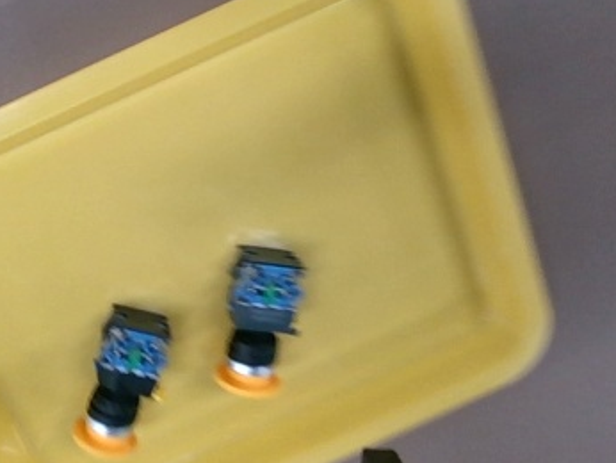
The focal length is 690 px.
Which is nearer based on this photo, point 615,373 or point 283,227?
point 283,227

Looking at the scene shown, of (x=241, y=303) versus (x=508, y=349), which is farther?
(x=508, y=349)

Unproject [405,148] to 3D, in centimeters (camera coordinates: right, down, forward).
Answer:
(5.2, -4.6, 39.2)

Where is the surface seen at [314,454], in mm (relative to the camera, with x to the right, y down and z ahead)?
(2, 132, 415)

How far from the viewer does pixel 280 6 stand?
0.324m

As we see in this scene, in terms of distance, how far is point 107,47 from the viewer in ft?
1.094

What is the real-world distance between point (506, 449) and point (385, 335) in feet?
0.421

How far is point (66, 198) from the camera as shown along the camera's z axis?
0.353m

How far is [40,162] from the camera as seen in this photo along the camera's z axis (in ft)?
1.124

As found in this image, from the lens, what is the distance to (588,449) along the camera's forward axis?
50.0 cm

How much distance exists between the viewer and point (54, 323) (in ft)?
1.227

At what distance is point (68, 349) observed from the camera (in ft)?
1.252

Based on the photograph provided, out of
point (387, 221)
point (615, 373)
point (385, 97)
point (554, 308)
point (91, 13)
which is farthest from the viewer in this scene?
point (615, 373)

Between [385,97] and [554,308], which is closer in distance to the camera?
[385,97]

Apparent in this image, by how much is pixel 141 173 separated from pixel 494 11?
206mm

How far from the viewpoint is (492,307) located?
0.433 m

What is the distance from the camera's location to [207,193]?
37.2cm

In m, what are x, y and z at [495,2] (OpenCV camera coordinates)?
(0.098, -0.122, 0.378)

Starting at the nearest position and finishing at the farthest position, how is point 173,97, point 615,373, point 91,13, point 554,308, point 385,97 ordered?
point 91,13 < point 173,97 < point 385,97 < point 554,308 < point 615,373

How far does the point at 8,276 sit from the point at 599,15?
0.352 m

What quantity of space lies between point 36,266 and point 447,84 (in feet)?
0.780

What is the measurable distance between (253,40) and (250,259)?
115 mm

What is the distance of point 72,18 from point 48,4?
0.013m
